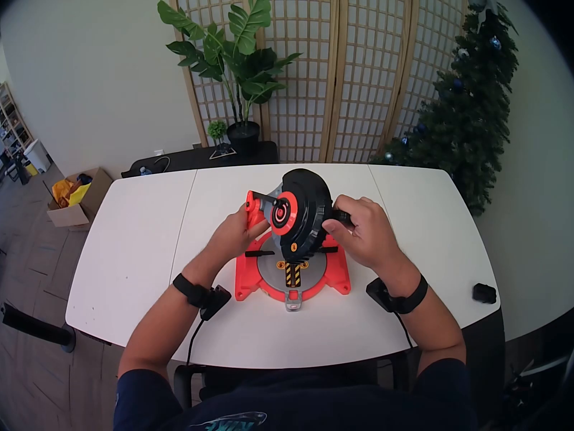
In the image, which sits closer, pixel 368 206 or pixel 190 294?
pixel 368 206

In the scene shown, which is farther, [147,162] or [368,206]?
[147,162]

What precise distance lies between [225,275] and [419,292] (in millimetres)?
425

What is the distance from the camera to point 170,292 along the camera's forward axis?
299 mm

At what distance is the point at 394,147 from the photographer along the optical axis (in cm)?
125.8

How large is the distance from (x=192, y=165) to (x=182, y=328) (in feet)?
3.461

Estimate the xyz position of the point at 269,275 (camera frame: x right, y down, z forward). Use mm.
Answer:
(-36, 127, 455)

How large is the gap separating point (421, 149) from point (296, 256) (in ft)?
3.075

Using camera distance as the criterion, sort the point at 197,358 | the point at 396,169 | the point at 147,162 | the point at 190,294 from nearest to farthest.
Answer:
the point at 190,294 → the point at 197,358 → the point at 396,169 → the point at 147,162

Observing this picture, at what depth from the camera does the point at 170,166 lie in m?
1.193

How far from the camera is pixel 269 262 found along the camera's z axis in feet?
1.546

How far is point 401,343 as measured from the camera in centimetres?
41.2

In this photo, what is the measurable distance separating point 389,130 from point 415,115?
8.80 inches

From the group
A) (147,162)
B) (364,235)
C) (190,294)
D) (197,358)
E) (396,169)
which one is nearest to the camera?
(364,235)

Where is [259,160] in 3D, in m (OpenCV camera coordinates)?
(-0.179, -0.360, 1.404)

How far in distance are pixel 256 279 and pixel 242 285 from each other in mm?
32

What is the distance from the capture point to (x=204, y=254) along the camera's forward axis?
34.5 centimetres

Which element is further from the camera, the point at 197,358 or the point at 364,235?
the point at 197,358

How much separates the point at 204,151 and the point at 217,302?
1148 millimetres

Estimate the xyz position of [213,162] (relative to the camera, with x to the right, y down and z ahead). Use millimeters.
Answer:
(-404, -292, 1142)

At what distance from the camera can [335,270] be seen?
1.528ft

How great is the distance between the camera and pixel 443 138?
29.16 inches

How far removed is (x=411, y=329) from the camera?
0.291 metres
